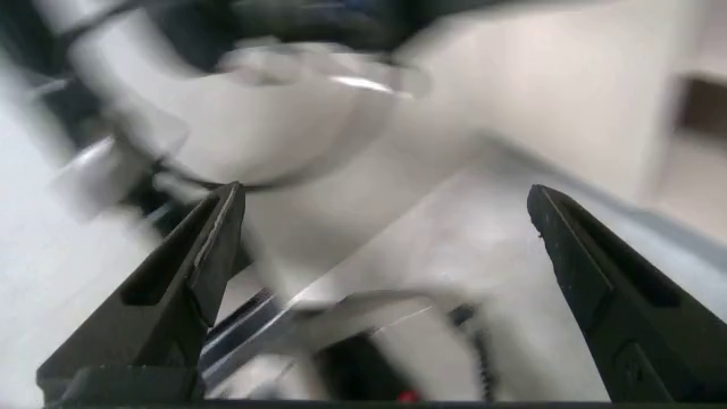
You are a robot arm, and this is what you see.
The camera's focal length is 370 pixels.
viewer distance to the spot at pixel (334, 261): 1025mm
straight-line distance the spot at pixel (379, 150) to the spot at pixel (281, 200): 260mm
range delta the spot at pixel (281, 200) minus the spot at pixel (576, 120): 185mm
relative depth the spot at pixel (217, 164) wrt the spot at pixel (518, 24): 100mm
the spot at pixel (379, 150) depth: 887mm
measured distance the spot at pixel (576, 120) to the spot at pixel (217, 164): 666mm
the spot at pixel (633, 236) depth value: 762mm
